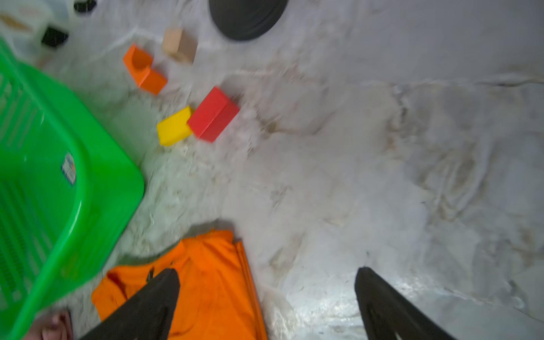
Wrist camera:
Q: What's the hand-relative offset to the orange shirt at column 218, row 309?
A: Left by 58 mm, down by 142 mm and forward by 64 mm
